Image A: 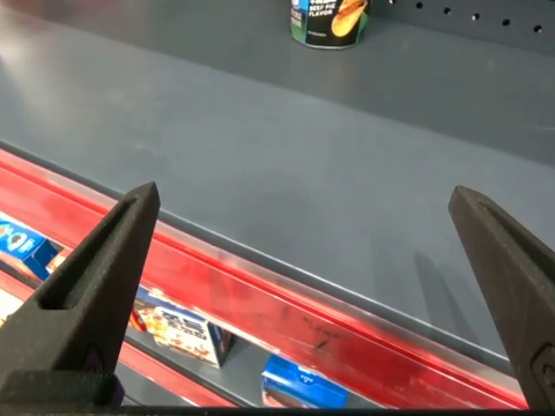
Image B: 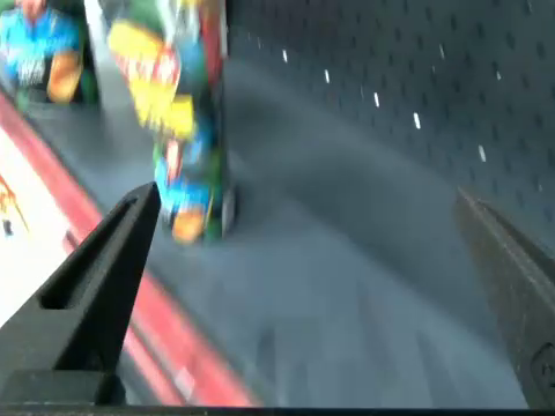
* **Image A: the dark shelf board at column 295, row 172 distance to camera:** 228 mm.
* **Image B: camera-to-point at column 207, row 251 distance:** 335 mm.
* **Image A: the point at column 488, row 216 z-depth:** 105 mm.
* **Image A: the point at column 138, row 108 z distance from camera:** 266 mm.
